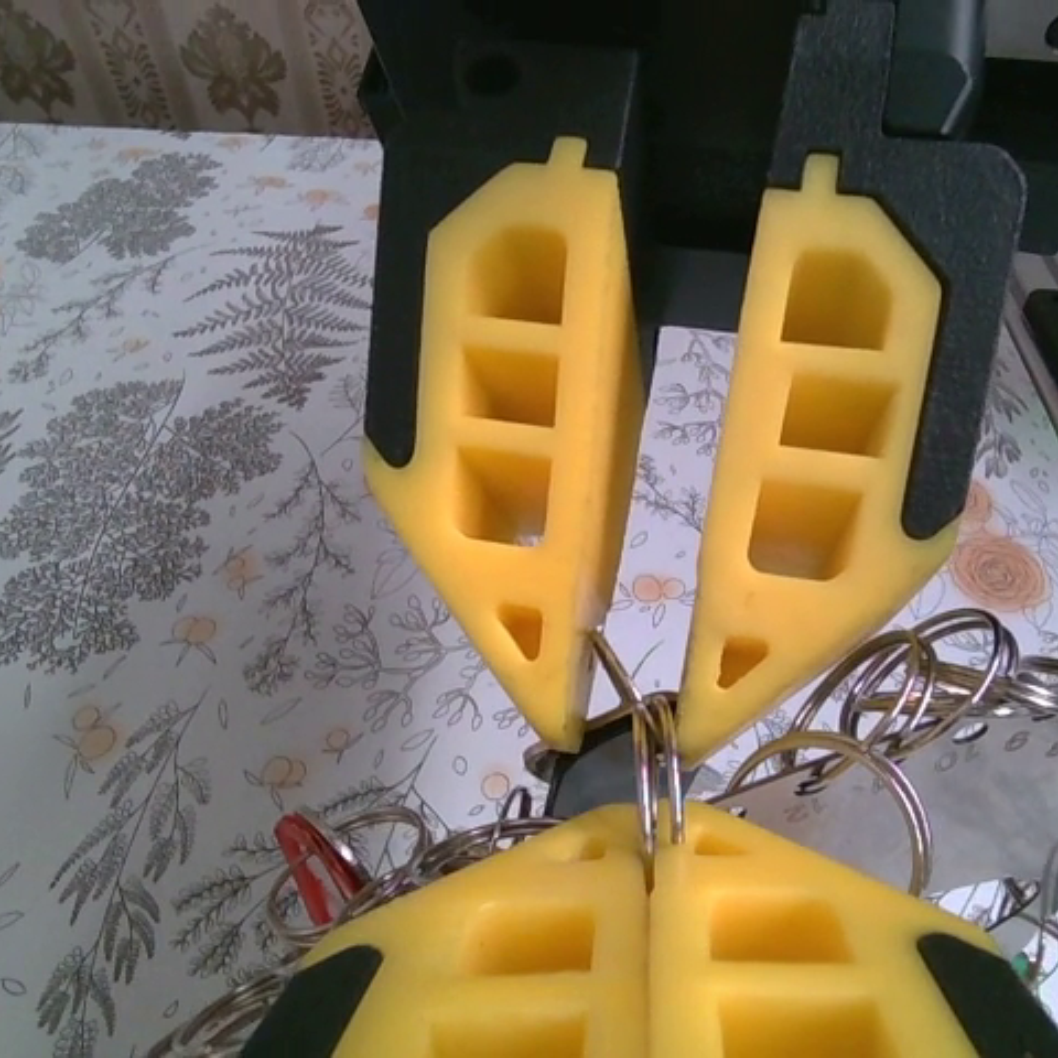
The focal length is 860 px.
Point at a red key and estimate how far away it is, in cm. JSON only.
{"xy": [311, 856], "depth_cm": 24.9}
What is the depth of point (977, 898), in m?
0.247
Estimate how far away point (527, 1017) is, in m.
0.059
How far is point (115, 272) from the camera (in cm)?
44.8
